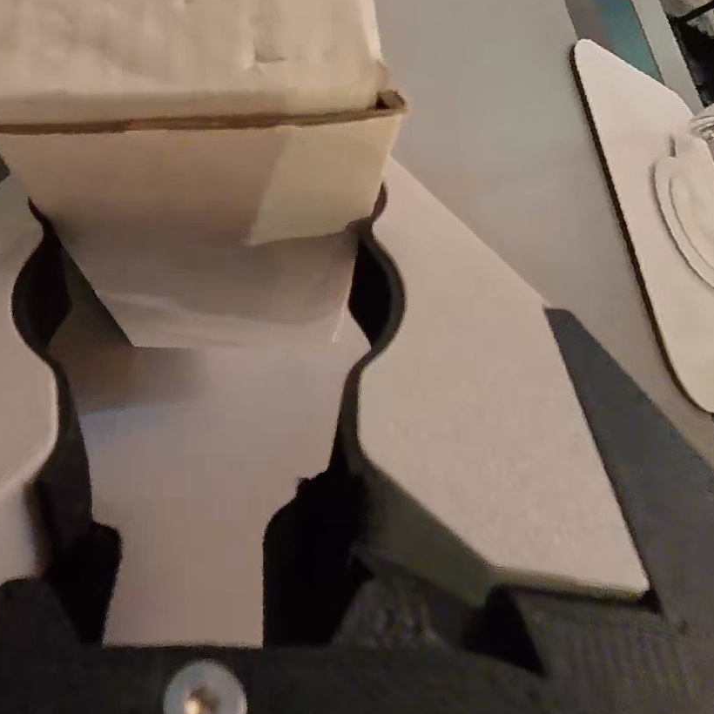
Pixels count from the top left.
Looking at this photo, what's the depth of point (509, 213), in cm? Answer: 33 centimeters
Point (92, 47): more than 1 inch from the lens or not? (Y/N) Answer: Y
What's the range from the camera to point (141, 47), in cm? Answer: 7 centimeters
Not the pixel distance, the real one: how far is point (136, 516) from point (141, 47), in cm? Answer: 12 centimeters
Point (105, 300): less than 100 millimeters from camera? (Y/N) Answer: N
